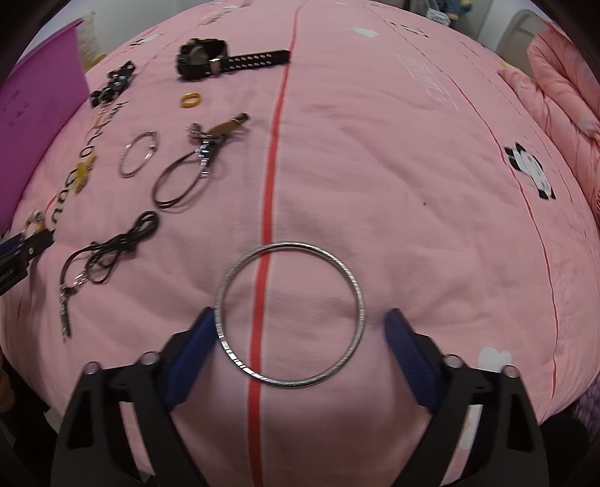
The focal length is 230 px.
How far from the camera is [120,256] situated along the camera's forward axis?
0.11m

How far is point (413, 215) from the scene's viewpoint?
125 mm

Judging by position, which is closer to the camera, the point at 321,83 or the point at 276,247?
the point at 276,247

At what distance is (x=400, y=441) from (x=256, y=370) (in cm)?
8.3

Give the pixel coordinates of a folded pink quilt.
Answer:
(563, 82)

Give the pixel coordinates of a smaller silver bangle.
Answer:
[137, 154]

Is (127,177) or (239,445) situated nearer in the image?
(239,445)

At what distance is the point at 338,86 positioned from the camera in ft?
0.57

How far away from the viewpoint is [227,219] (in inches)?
4.68

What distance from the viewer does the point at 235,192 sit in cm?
12.5

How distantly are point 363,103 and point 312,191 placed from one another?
114 millimetres

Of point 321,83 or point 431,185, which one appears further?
point 321,83

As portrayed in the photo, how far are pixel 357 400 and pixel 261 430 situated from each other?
0.154 feet

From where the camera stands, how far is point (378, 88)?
7.02 inches

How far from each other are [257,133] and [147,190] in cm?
8.5

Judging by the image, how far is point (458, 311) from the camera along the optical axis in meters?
0.11

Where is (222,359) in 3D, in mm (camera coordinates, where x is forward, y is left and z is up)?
(94, 36, -48)

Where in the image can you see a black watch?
(203, 58)

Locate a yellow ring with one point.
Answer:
[191,100]

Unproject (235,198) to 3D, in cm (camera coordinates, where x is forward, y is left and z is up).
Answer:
(12.3, 3.7, 3.2)

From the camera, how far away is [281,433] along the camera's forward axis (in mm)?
83

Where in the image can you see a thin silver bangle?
(291, 315)
